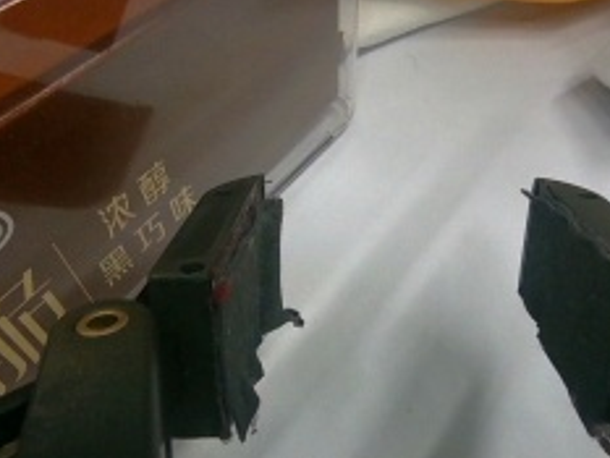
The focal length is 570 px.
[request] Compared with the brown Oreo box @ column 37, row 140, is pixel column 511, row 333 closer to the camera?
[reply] No
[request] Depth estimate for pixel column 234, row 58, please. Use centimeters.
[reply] Estimated at 11.0 cm.
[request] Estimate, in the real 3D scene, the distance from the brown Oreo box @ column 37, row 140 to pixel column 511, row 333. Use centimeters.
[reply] It's about 9.8 cm.
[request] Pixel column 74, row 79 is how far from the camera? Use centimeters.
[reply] About 8.4 cm from the camera.
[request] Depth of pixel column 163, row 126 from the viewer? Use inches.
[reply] About 4.0 in from the camera.
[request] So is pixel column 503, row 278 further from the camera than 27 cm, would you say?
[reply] No
